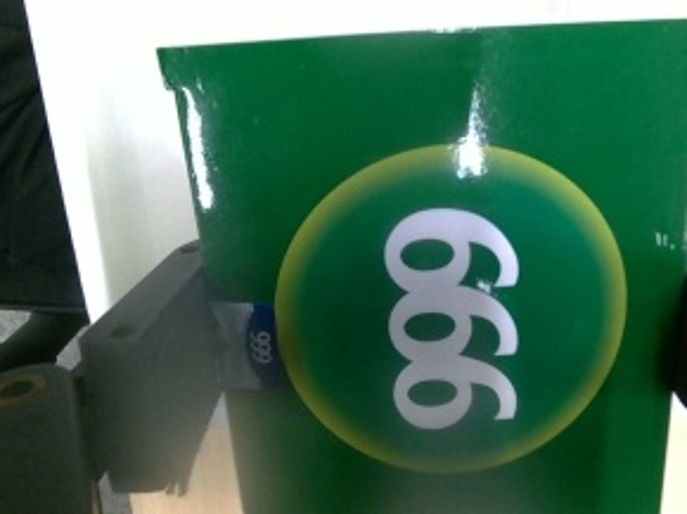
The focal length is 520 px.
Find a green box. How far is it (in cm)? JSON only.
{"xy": [437, 183], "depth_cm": 7.2}
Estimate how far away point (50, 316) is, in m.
0.509
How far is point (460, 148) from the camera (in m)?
0.071
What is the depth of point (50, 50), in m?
0.245
